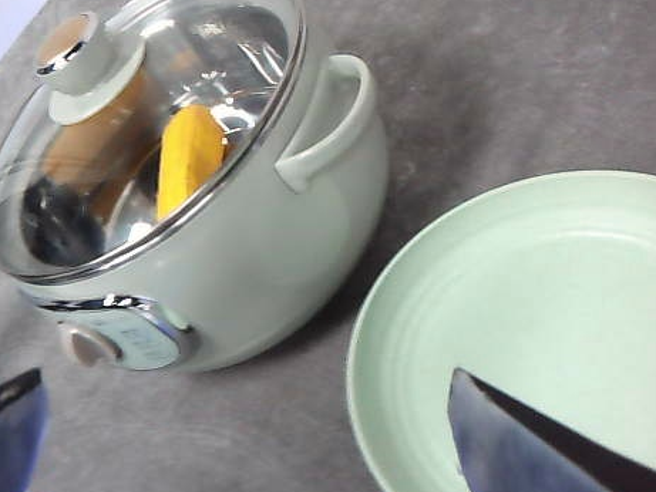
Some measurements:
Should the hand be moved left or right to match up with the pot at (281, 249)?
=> right
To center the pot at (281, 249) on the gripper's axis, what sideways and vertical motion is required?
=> right: 1.8 cm and down: 4.5 cm
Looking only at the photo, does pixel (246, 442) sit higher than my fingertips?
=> no
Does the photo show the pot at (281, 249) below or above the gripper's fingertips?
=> above
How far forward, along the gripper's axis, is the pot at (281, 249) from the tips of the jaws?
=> approx. 20.5 cm
